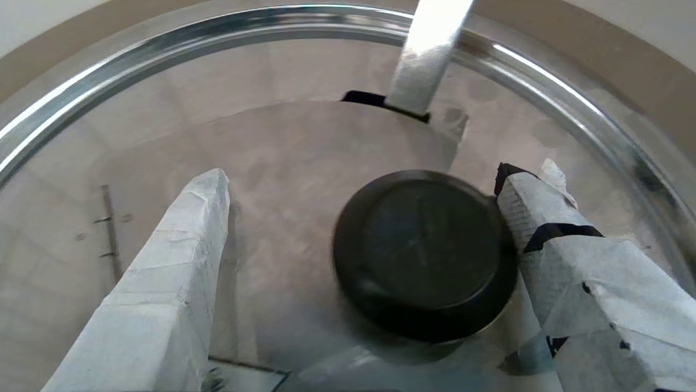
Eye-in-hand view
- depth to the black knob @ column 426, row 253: 112mm
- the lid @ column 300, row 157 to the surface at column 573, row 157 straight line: 92mm
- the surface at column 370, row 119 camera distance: 158mm
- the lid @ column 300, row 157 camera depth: 145mm
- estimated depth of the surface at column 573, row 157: 151mm
